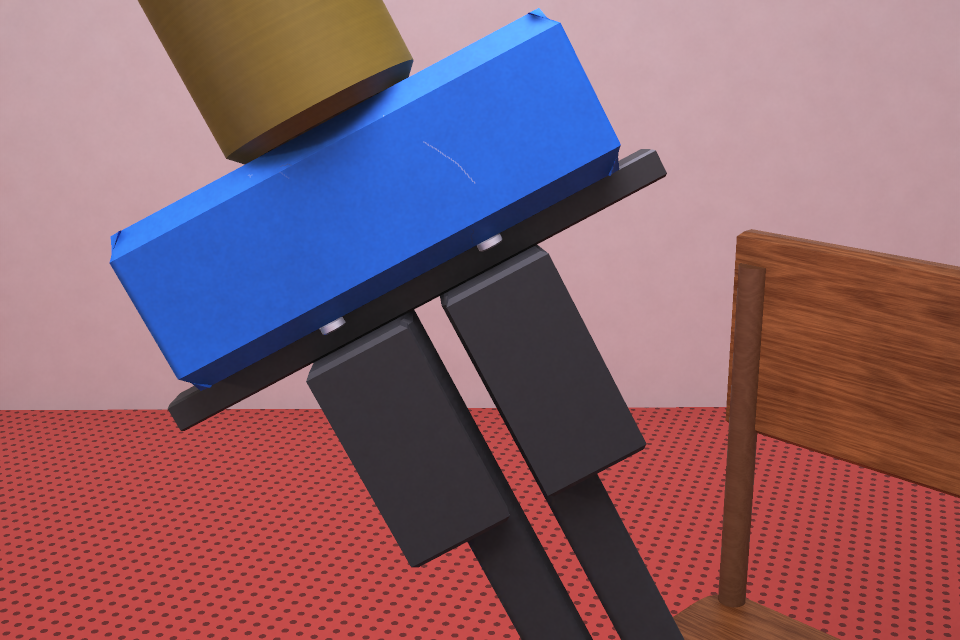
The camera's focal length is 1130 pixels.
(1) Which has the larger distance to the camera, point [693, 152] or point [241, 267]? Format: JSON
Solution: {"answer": "point [693, 152]"}
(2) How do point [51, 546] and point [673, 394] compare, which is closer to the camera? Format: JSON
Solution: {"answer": "point [51, 546]"}
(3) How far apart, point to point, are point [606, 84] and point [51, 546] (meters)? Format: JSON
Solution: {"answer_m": 1.58}
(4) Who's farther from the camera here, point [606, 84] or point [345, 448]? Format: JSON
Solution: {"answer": "point [606, 84]"}
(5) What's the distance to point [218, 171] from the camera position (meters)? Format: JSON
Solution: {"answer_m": 2.74}
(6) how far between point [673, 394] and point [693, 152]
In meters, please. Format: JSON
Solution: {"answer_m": 0.62}
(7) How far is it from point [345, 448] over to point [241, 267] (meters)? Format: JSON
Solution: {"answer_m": 0.04}
